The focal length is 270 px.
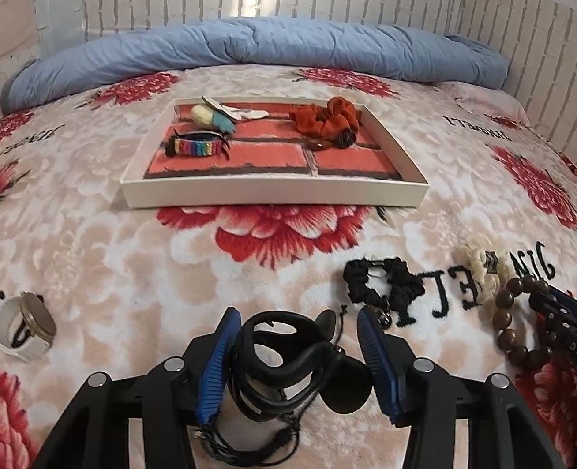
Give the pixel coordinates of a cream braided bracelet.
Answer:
(482,268)

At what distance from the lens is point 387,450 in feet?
0.386

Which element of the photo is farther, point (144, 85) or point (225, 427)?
point (144, 85)

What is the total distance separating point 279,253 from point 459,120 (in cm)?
65.2

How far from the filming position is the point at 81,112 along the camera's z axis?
1.520ft

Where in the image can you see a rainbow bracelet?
[193, 145]

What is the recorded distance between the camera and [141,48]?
596 millimetres

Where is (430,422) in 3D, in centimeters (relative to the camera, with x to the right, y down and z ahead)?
(3.4, 4.5, 4.7)

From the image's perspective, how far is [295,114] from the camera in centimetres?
37.6

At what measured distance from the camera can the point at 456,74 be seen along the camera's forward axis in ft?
2.331

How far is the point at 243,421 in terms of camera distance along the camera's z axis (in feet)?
0.437

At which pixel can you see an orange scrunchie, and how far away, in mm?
(328, 117), 374 mm

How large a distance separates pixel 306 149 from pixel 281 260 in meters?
0.188

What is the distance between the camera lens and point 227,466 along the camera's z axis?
0.111 meters

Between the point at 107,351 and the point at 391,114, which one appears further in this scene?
the point at 391,114

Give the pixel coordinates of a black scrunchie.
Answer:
(381, 284)

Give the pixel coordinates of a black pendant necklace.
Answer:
(287, 435)

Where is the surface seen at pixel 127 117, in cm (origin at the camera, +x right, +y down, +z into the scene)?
(-30.4, -22.3, 41.6)

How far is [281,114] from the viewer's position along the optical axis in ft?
1.398

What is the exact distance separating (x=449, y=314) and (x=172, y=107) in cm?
46.4

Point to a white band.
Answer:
(28, 326)

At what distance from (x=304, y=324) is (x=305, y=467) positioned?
0.300ft
